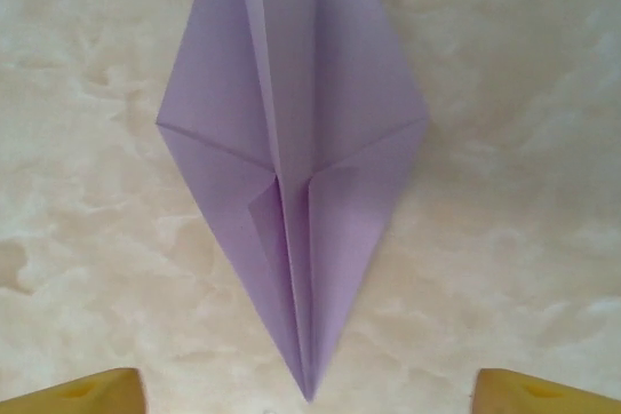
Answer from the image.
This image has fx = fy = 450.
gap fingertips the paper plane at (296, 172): 5.0 in
